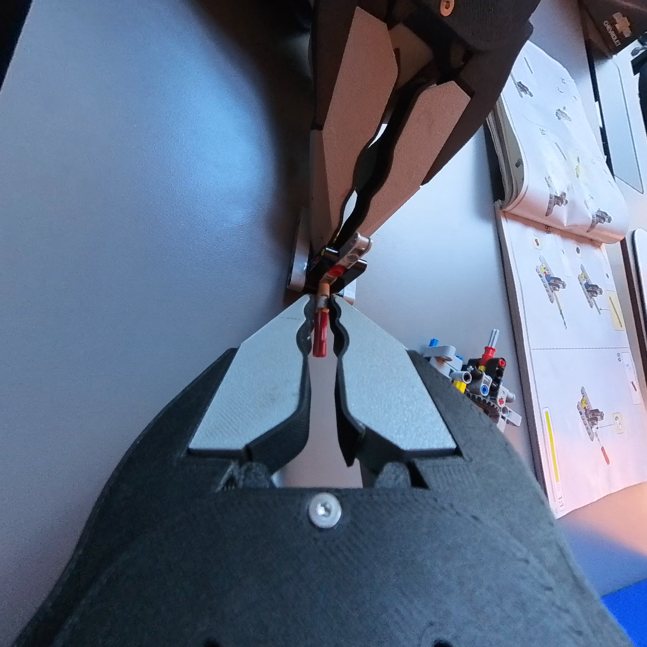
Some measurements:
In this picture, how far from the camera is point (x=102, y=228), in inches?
5.0
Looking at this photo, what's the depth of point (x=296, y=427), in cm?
7.0
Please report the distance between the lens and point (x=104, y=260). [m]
0.124
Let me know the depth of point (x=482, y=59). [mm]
119
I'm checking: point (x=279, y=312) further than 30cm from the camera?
no
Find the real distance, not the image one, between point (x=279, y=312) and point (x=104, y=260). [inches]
3.3
